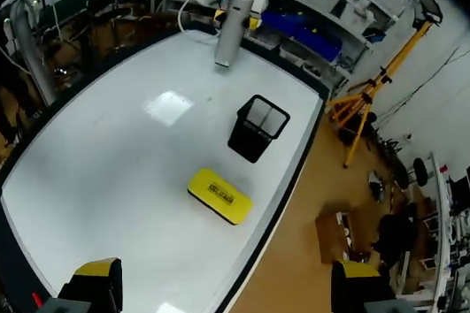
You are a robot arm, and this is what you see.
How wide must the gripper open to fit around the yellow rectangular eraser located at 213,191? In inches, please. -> Maybe 2.0 in.
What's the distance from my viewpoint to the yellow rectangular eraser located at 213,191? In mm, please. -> Its depth is about 311 mm.
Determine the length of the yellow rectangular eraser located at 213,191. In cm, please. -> 11.1 cm end to end.
